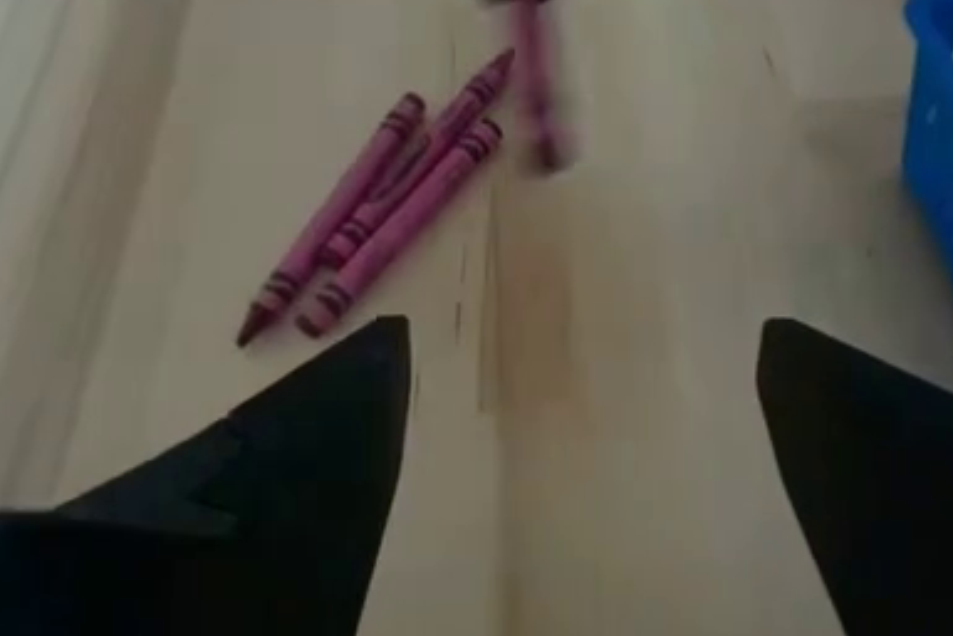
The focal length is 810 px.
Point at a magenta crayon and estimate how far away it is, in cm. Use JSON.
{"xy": [285, 278], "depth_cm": 22.1}
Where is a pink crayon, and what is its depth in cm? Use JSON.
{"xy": [478, 92], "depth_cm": 25.0}
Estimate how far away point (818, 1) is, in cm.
26.4
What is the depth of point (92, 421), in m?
0.209
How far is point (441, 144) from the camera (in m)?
0.240
